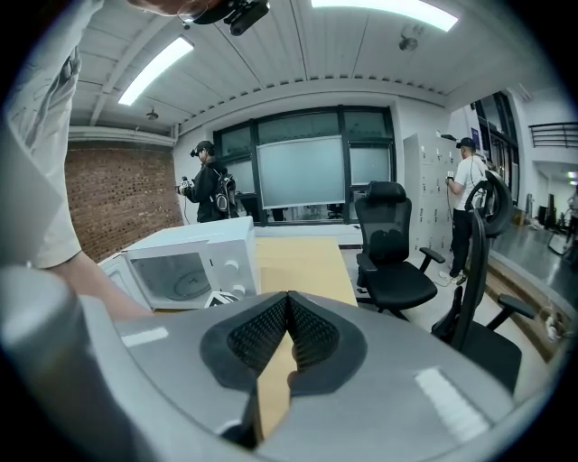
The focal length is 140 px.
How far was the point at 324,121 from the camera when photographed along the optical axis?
2.110 metres

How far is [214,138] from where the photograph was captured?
2.501m

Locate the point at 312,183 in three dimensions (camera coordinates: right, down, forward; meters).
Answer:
(0.426, -0.813, 2.465)

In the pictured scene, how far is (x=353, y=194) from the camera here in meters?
2.324

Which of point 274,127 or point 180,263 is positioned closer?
point 180,263

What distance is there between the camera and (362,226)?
1037 millimetres

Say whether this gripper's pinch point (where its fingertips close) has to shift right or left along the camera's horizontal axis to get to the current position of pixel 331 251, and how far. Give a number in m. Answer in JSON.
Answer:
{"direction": "right", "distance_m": 0.250}

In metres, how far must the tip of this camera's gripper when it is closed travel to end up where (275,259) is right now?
0.642

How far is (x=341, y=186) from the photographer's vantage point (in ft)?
7.721

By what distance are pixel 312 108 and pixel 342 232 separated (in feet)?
7.748

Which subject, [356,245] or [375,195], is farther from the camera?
[356,245]

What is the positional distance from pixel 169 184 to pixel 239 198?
1830 mm

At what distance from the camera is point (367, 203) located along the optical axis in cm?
101.9

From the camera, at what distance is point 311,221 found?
2.658 meters

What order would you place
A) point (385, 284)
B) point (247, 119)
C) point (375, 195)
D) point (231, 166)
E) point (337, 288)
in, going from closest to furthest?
point (337, 288) → point (385, 284) → point (375, 195) → point (247, 119) → point (231, 166)

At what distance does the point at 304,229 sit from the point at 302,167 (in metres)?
1.167

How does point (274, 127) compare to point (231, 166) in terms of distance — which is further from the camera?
point (231, 166)

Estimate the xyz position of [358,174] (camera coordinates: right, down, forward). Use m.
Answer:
(1.233, -0.944, 2.215)

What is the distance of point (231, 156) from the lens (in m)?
2.564

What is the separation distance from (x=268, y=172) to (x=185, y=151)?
2.063 m

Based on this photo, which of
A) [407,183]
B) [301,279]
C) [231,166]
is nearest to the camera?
[301,279]

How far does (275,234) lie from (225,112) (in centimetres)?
253.9

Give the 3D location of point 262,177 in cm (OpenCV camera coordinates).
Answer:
(-53.2, -99.7, 261.5)

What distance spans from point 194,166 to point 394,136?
397.8 cm

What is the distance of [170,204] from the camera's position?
2.612 m

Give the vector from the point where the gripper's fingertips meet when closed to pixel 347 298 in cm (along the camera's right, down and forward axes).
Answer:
(20.1, 18.4, 30.1)

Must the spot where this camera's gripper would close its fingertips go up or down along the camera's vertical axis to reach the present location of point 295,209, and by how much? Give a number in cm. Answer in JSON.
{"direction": "up", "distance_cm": 40.2}
